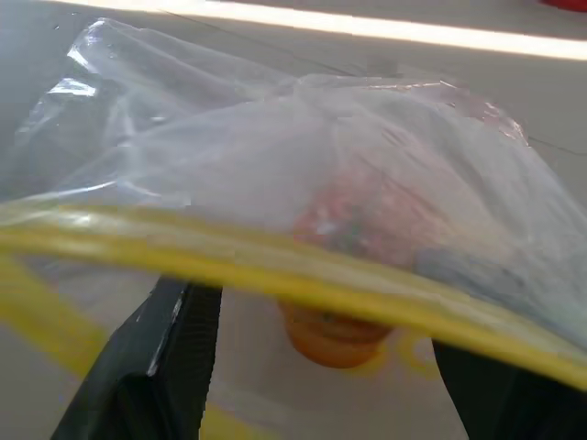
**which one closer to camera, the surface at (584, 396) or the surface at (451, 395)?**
The surface at (584, 396) is closer to the camera.

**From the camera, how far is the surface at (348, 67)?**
That's 0.245 m.

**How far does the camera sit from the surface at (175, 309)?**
Looks like 0.066 m.

